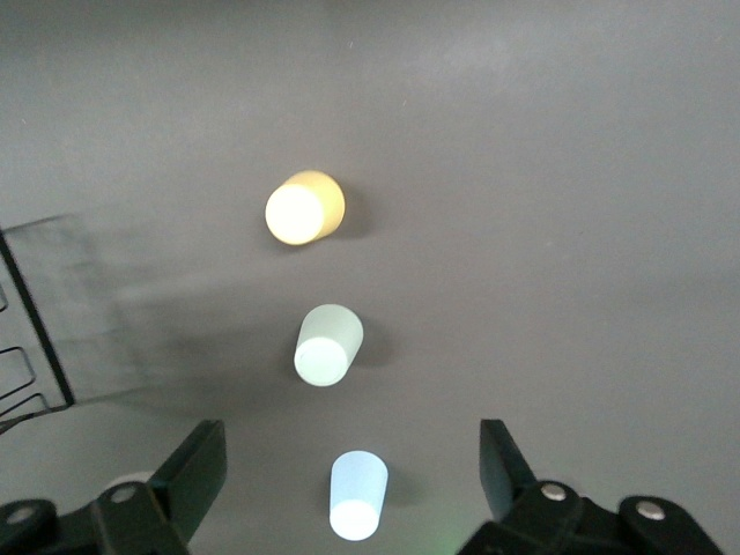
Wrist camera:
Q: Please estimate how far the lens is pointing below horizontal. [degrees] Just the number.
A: 75
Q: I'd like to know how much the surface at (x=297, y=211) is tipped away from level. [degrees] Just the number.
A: 2
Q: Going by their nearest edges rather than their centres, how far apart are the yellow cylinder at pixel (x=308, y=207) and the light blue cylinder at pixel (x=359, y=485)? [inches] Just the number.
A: 11.8
